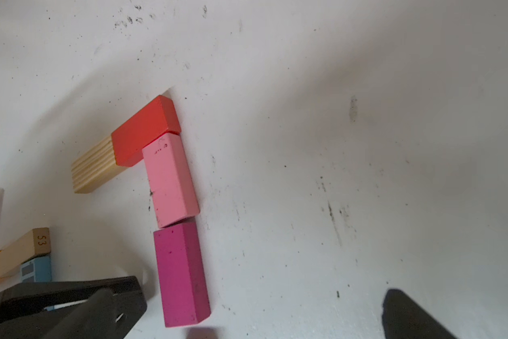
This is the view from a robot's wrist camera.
Determine if the end effector, advanced 0.26 meters along its pointing direction, would still be short of the short plain wood block at (95,167). (yes/no)
no

How far back from the lens is the pink block at (178,253)? In m, please.
0.189 meters, roughly.

Which way should the end effector shift to line up with the pink block at (178,253), left or right?
It's left for the pink block at (178,253).

